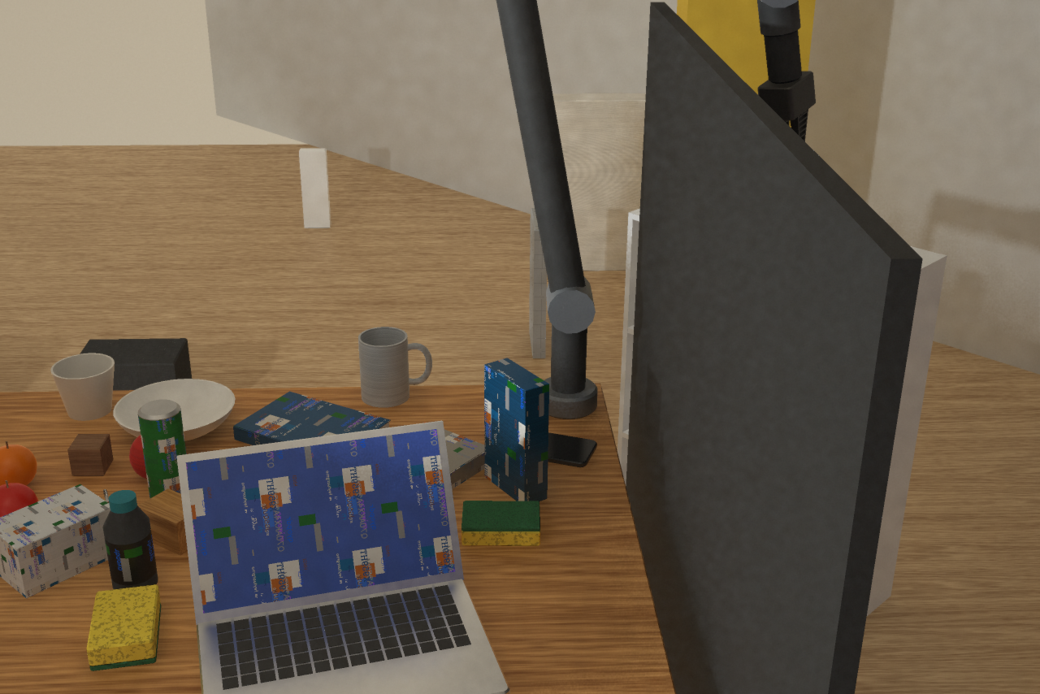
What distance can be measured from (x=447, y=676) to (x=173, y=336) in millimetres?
2852

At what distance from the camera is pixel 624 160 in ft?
13.994

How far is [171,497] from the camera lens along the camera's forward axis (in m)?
1.499

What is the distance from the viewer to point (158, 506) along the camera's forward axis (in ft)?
4.857

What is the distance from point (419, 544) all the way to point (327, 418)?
40.3cm

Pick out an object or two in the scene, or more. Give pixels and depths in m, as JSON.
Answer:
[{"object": "bottle", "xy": [129, 543], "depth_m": 1.363}, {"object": "mug", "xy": [387, 366], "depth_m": 1.797}]

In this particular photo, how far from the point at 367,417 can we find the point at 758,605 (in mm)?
799

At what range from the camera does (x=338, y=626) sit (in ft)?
4.335

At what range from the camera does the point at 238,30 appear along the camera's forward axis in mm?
6167

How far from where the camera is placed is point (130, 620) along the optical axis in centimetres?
130.2

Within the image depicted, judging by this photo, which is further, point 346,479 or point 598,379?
point 598,379

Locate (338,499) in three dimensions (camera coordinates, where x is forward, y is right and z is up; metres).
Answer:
(1.379, -0.209, -0.176)

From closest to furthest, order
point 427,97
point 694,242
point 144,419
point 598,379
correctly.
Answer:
point 694,242 < point 144,419 < point 598,379 < point 427,97

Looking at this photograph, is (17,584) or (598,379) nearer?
(17,584)

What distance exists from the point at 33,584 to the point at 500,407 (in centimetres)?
59.9

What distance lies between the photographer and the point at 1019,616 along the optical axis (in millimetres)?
2576

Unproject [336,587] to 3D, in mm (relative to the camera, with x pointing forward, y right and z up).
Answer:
(1368, -210, -276)

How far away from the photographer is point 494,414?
1576 mm
